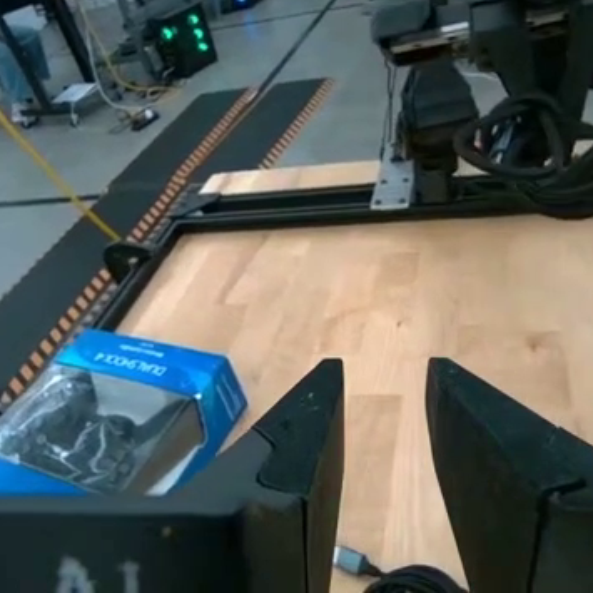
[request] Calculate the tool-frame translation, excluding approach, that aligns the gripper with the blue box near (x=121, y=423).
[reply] 0.180 metres to the left, 0.187 metres down
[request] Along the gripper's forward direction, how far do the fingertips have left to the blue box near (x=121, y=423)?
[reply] 0.274 metres
